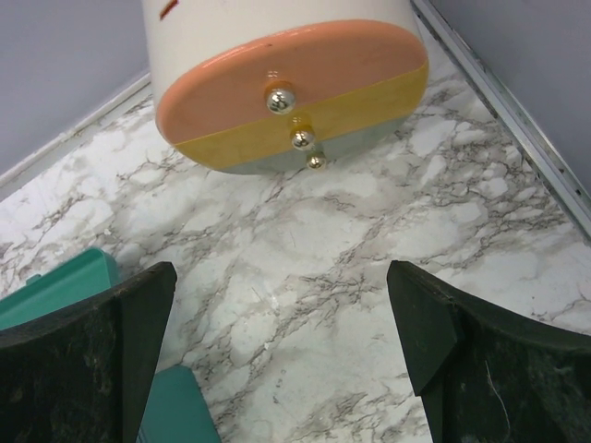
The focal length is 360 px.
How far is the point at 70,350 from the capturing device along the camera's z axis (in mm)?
79

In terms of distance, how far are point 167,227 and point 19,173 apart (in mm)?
285

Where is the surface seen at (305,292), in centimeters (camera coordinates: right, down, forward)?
(1.0, 8.5, 45.1)

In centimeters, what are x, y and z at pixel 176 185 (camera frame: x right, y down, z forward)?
(-16.8, -5.2, 50.5)

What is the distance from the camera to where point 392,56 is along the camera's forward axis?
0.250 meters

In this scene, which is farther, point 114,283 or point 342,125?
point 114,283

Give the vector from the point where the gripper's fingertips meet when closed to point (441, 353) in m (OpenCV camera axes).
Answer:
(0.046, 0.017, -0.052)

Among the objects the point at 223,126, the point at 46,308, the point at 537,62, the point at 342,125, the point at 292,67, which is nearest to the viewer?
the point at 292,67

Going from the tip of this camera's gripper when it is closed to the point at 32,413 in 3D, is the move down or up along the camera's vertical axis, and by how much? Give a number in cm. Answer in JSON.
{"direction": "down", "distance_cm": 1.8}

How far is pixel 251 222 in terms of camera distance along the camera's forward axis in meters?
0.476

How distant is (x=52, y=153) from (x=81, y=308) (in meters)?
0.586

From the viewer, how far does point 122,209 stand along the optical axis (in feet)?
1.707

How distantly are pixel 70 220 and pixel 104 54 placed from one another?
0.242 meters

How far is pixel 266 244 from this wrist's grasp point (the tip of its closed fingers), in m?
0.321

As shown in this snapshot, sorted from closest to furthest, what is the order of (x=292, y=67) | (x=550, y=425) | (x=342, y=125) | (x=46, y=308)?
(x=550, y=425) → (x=292, y=67) → (x=342, y=125) → (x=46, y=308)

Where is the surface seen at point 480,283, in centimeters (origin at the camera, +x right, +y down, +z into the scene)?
(20.8, 6.9, 40.9)

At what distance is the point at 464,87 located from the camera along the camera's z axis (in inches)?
17.13

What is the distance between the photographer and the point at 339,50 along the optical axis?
0.759ft

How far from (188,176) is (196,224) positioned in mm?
68

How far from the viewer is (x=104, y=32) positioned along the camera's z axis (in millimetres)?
459

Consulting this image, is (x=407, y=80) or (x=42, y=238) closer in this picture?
(x=407, y=80)

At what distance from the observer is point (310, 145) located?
328 millimetres

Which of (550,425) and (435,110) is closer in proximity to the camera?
(550,425)

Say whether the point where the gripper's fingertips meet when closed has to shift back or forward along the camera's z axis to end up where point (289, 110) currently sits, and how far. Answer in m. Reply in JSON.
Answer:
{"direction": "forward", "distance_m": 0.109}

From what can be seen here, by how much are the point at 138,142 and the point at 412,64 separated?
0.411 metres

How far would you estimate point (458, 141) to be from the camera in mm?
430
